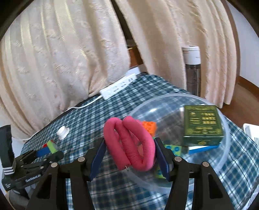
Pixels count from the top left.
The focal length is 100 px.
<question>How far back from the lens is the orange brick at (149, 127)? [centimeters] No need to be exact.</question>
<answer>The camera is 21 cm from the orange brick at (149, 127).</answer>
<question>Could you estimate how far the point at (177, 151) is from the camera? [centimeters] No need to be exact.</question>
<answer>The depth is 15 cm.</answer>
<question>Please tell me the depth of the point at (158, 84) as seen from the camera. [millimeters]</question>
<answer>It's roughly 382 mm from the lens.</answer>
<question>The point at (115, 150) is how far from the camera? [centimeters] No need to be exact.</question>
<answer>Maybe 10 cm.</answer>
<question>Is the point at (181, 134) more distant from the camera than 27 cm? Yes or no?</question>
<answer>no</answer>
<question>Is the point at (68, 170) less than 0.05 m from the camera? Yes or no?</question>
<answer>no</answer>
